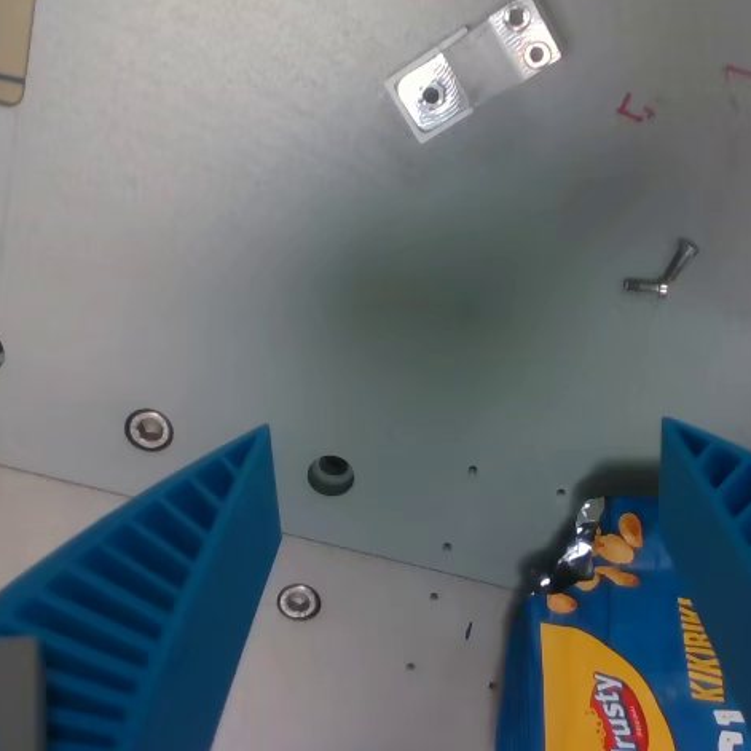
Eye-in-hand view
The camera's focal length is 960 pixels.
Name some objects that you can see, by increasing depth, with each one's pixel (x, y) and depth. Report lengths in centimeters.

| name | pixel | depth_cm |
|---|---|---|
| small metal screw | [147, 429] | 37.2 |
| small metal screw | [297, 601] | 40.8 |

